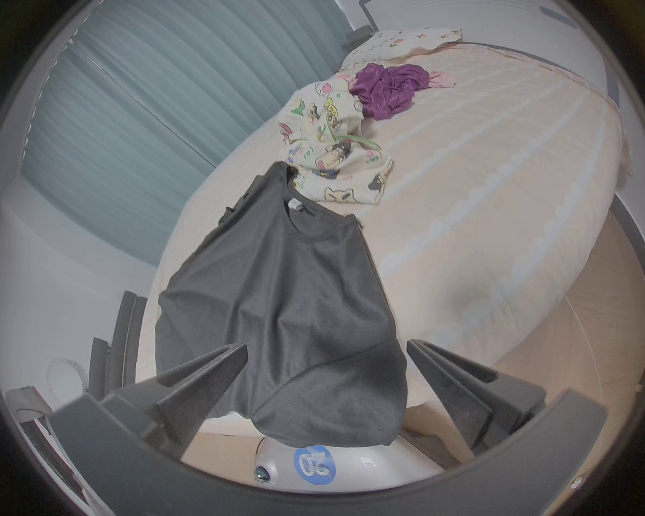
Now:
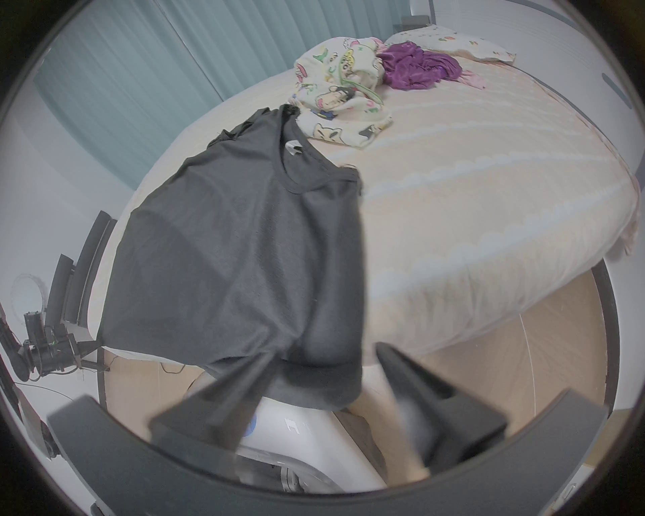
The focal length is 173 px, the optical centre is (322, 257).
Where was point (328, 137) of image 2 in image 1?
[340, 199]
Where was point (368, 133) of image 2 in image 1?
[377, 185]
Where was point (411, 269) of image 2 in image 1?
[461, 320]
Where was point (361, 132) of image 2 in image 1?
[370, 185]
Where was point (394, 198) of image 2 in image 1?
[427, 253]
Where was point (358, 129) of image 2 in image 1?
[366, 183]
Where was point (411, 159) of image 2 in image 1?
[427, 202]
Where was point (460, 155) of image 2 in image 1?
[469, 181]
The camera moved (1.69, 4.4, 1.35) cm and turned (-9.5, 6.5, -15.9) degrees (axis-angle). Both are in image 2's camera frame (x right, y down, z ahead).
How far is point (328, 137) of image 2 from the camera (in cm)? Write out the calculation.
In image 1: (340, 199)
Lens distortion: too large to triangulate
Depth by eye: about 18.2 cm
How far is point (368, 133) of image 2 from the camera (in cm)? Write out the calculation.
In image 1: (377, 185)
Lens distortion: too large to triangulate
Depth by eye: about 17.0 cm
